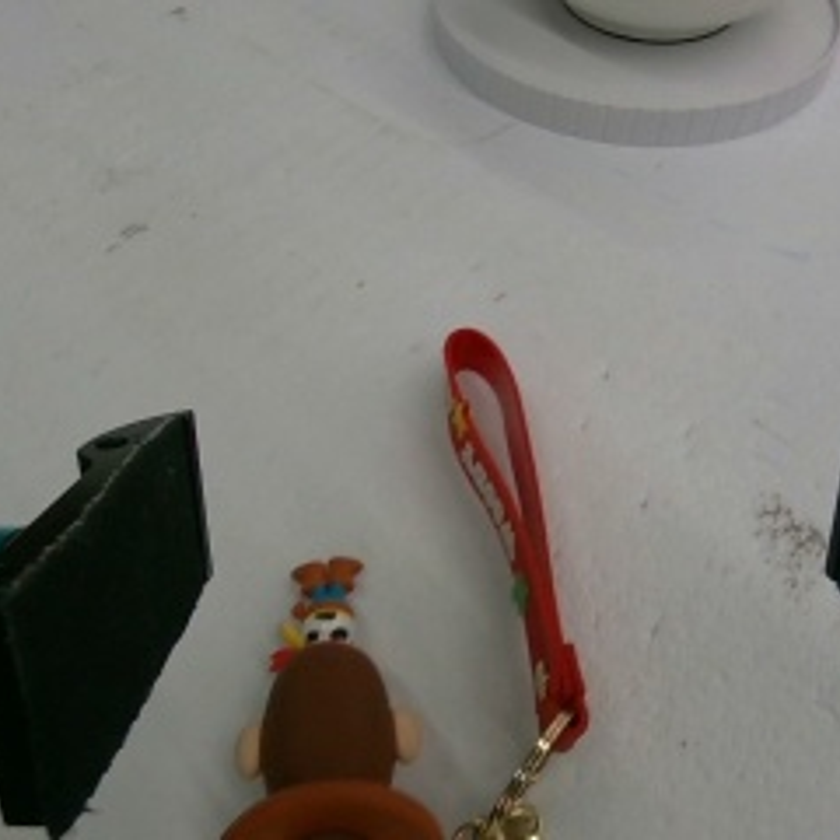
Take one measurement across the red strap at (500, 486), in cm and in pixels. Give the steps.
Physical size ≈ 10.9 cm
Opposite edges: (467, 331), (558, 749)
Apparent size = sqrt((558 - 467)^2 + (749 - 331)^2) = 428 px
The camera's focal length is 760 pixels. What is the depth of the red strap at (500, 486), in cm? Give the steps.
Depth = focal length * physical size / apparent size = 760 * 10.9 / 428 = 19.4 cm
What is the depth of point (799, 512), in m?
0.195
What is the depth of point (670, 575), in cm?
18.6
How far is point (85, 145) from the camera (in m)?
0.282
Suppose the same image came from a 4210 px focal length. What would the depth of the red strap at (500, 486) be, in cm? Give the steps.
Depth = focal length * physical size / apparent size = 4210 * 10.9 / 428 = 107.2 cm
